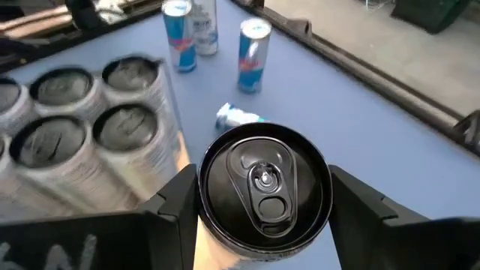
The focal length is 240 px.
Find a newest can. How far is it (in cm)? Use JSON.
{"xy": [55, 157], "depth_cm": 18.1}
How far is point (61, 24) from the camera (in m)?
0.56
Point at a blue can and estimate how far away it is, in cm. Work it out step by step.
Pixel: (174, 25)
Edge pixels: (168, 37), (193, 34)
Size in the image = sqrt((193 - 168)**2 + (37 - 34)**2) = 25 px
Actual size ~ 4.6 cm
Distance = focal length * actual size / size in the image = 240 * 4.6 / 25 = 44.2 cm
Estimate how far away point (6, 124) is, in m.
0.20
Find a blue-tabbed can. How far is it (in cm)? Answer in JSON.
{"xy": [232, 117], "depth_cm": 39.8}
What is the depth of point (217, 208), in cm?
9.7
